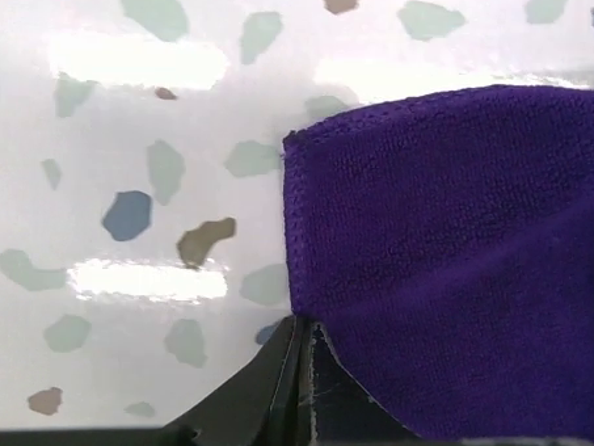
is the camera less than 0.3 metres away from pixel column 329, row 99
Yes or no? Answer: yes
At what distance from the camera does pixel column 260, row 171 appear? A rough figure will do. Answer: 0.14 metres
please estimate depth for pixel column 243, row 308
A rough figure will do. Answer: 0.15 metres
